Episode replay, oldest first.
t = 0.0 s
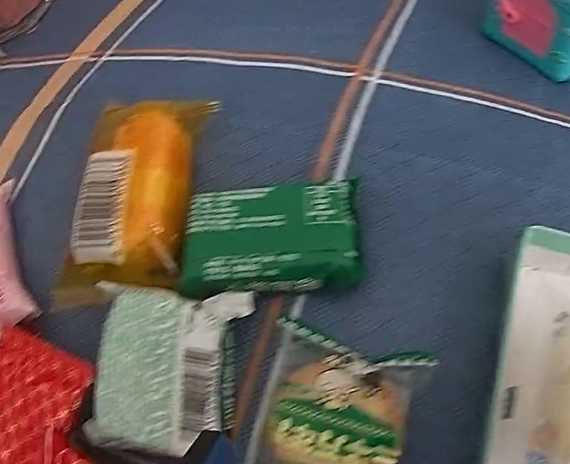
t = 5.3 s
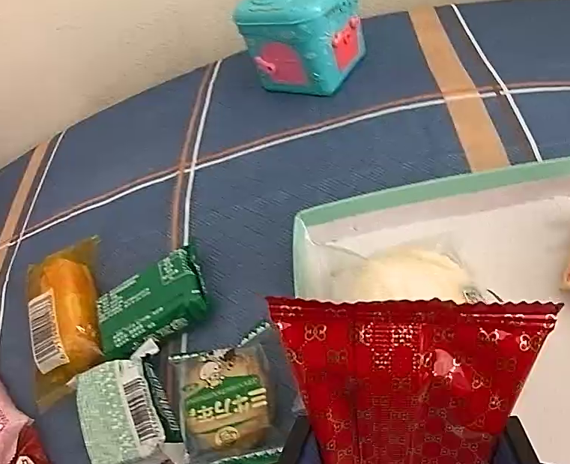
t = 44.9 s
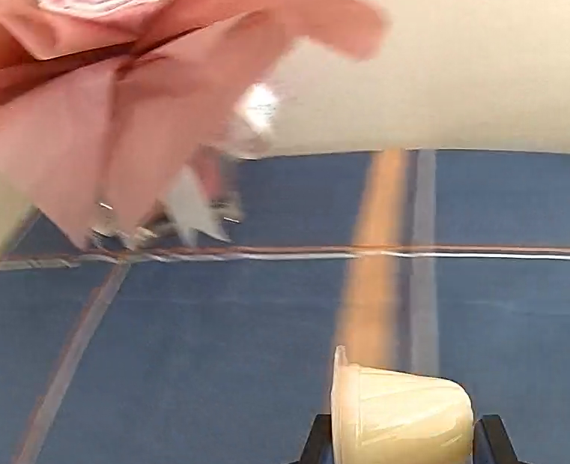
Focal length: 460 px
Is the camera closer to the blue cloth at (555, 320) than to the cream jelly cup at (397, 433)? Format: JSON {"estimate": false}
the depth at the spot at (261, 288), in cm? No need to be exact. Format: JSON {"estimate_cm": 29}
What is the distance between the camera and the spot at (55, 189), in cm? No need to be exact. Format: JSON {"estimate_cm": 22}
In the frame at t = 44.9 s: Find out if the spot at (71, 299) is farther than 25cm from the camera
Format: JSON {"estimate": true}
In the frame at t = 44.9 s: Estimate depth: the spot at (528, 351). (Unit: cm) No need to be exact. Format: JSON {"estimate_cm": 21}
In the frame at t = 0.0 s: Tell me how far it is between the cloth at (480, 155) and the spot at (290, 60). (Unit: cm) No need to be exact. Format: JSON {"estimate_cm": 13}
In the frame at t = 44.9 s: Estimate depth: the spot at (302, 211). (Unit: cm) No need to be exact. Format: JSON {"estimate_cm": 35}
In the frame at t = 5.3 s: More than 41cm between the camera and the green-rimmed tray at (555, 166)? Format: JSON {"estimate": false}
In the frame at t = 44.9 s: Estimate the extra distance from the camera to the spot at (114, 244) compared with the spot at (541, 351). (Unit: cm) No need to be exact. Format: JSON {"estimate_cm": 17}
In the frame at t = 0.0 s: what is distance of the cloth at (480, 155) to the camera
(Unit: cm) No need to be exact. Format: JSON {"estimate_cm": 22}
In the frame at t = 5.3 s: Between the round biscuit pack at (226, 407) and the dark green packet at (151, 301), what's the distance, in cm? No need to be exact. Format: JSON {"estimate_cm": 8}
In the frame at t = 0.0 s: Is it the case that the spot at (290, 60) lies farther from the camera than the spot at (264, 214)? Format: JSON {"estimate": true}
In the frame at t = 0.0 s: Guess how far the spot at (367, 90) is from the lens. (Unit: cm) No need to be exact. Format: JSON {"estimate_cm": 25}
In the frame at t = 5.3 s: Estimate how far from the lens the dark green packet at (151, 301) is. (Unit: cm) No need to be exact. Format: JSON {"estimate_cm": 26}
